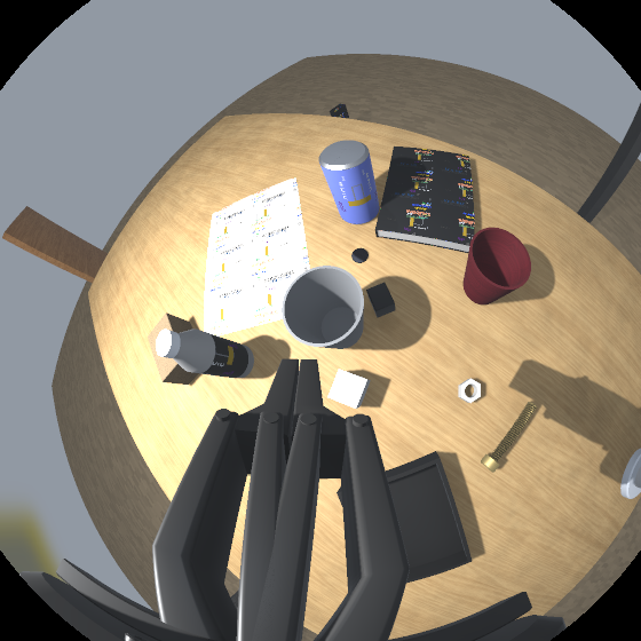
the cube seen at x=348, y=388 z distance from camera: 26.8 cm
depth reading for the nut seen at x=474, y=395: 24.3 cm
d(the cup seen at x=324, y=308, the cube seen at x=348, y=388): 11.1 cm
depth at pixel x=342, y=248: 35.9 cm
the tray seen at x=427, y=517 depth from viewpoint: 21.9 cm
